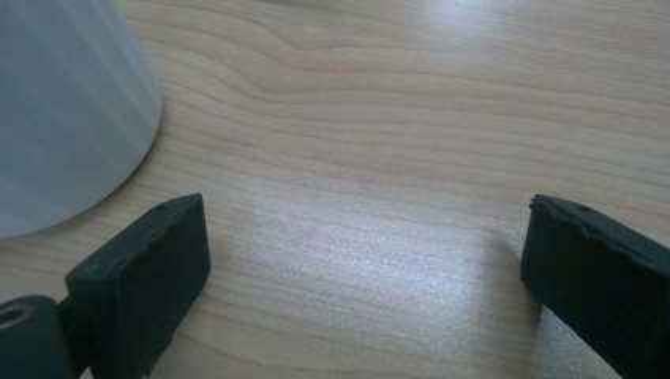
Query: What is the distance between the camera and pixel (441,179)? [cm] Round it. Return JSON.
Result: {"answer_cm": 11}
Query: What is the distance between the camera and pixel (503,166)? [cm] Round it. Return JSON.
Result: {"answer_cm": 12}
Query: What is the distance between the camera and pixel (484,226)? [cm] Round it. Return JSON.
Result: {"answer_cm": 11}
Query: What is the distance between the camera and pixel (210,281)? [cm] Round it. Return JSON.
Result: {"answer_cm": 10}
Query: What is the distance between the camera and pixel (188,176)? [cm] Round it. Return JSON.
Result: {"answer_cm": 11}
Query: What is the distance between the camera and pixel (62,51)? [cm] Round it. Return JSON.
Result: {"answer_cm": 7}
